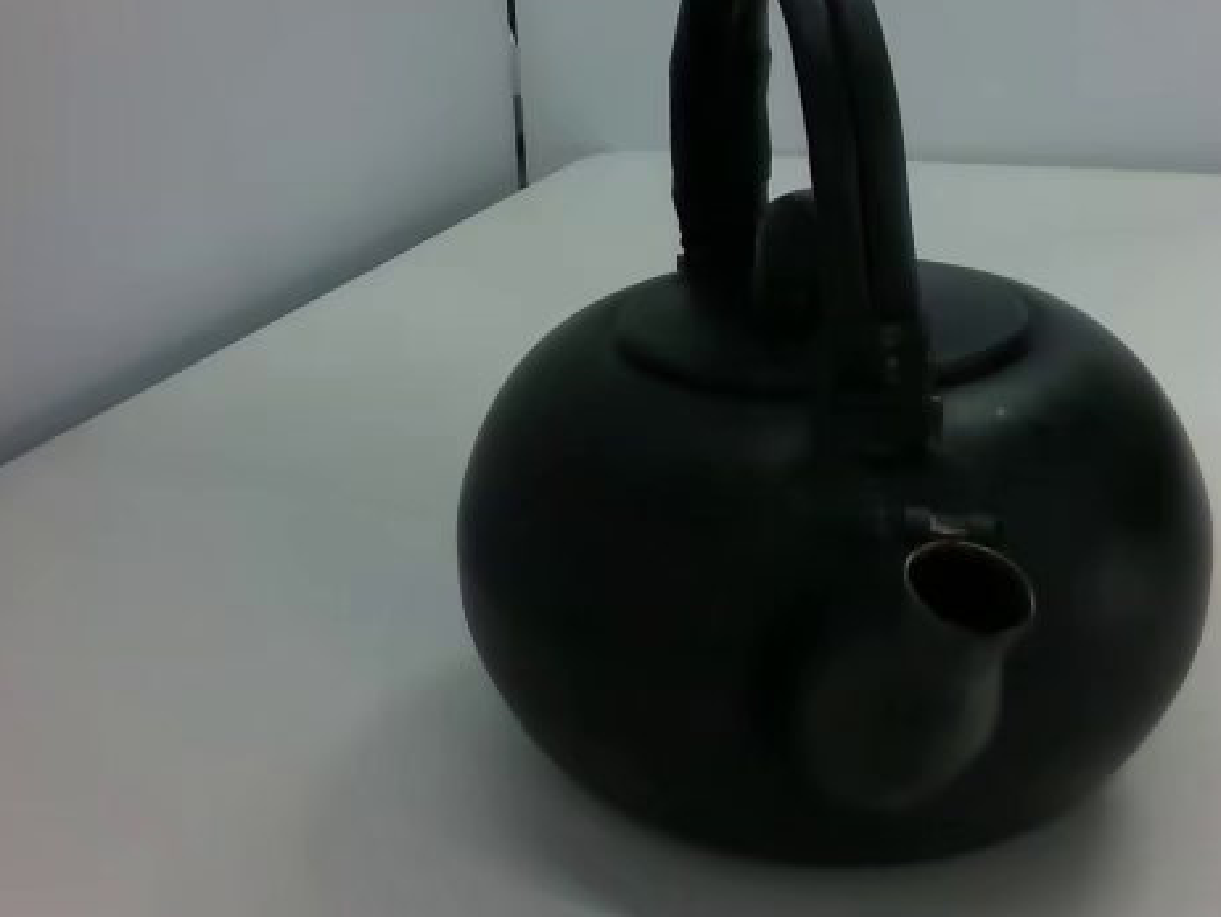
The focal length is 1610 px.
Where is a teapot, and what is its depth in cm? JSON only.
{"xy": [839, 606], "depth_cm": 23.1}
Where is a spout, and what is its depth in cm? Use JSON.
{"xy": [942, 646], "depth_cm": 19.9}
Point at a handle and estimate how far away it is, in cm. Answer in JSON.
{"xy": [862, 146], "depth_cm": 23.2}
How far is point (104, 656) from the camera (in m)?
0.372
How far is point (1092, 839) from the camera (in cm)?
28.3
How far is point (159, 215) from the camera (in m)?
0.565
